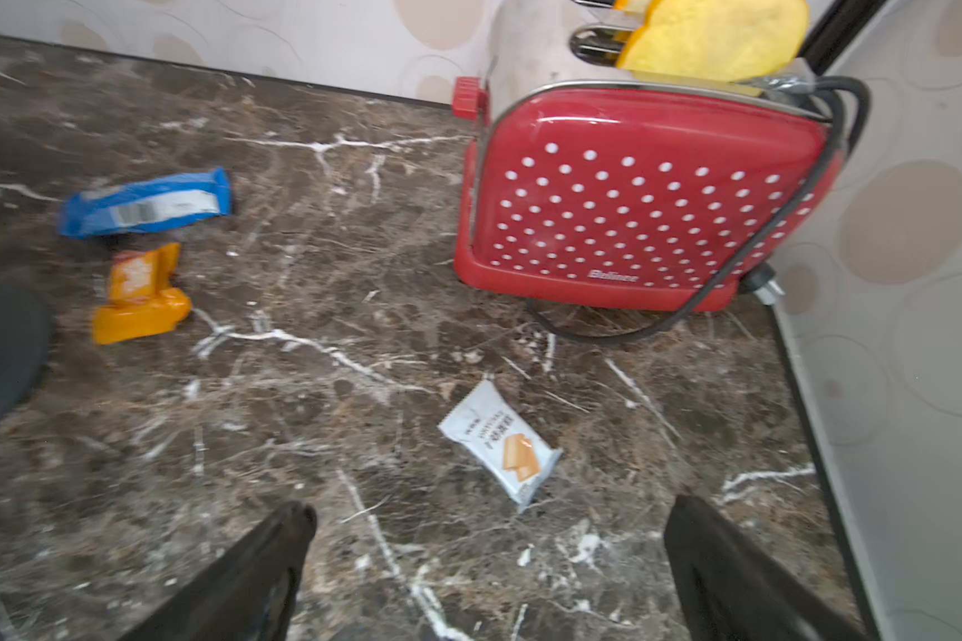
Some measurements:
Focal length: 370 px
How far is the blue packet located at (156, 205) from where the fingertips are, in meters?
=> Around 0.420 meters
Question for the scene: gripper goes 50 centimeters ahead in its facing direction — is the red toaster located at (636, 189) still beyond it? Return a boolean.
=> False
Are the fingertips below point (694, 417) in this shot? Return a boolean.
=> True
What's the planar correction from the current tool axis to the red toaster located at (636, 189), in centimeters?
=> 9.3 centimeters right, 4.1 centimeters up
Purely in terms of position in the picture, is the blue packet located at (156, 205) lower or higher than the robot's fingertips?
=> Higher
